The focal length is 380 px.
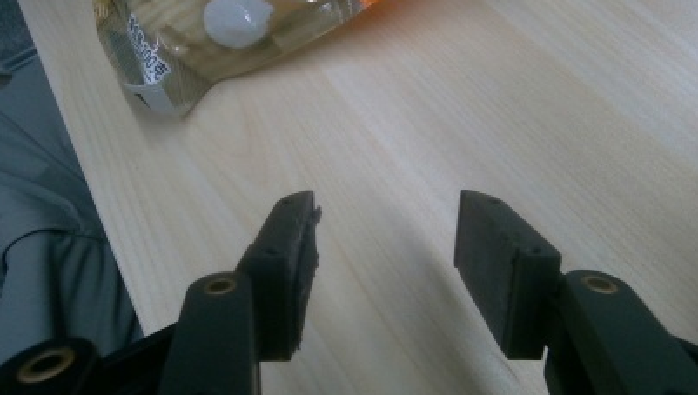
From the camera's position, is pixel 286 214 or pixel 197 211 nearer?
pixel 286 214

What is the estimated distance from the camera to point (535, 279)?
7.0 cm

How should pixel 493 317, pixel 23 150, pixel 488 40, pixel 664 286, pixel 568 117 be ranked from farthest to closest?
pixel 23 150 → pixel 488 40 → pixel 568 117 → pixel 664 286 → pixel 493 317

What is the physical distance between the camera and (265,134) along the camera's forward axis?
16.2 cm

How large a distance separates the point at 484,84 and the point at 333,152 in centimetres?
7.0

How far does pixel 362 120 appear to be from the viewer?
15.9 centimetres

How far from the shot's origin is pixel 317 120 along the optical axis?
0.529ft

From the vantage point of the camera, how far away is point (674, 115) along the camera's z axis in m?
0.143

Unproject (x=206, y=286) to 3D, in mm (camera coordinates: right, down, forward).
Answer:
(-24, 15, 65)

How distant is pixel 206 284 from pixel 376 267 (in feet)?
0.249

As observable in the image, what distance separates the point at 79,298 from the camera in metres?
0.194

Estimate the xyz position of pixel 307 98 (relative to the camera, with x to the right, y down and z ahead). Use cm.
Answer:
(-1.8, -4.4, 16.7)

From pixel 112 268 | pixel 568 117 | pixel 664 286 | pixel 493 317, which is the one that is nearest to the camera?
pixel 493 317

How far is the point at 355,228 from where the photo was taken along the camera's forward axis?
0.139 meters

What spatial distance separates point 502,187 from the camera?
13.9 cm

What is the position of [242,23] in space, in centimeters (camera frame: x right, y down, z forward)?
(-4.4, -7.3, 15.8)

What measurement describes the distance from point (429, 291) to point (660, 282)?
0.241 feet

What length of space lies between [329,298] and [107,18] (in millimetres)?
151

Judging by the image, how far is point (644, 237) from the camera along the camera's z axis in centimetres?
12.6

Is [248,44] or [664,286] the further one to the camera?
[248,44]

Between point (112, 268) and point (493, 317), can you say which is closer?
point (493, 317)

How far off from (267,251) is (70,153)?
248 millimetres

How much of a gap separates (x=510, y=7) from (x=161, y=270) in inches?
7.47
